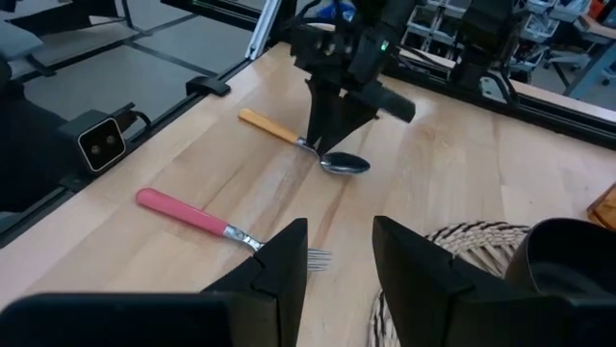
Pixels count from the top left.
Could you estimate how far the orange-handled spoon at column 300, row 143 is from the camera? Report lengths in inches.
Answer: 15.7 in or so.
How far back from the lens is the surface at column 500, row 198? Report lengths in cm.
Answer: That's 39.3 cm.
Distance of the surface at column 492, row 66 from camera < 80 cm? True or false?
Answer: True
